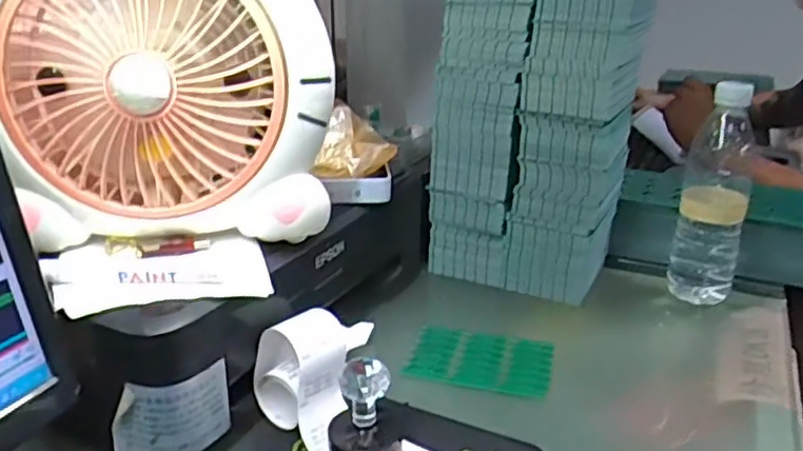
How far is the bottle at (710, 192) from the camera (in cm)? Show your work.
Opposite edges: (734, 81), (697, 305)
True size: about 23.3 cm
Apparent size = sqrt((734 - 697)^2 + (305 - 81)^2) = 227 px
Focal length: about 670 px
Depth = focal length * true size / apparent size = 670 * 23.3 / 227 = 68.8 cm
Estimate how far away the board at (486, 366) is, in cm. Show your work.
Opposite edges: (412, 351), (551, 373)
True size: about 12.6 cm
Apparent size = sqrt((551 - 412)^2 + (373 - 351)^2) = 141 px
Depth = focal length * true size / apparent size = 670 * 12.6 / 141 = 59.9 cm
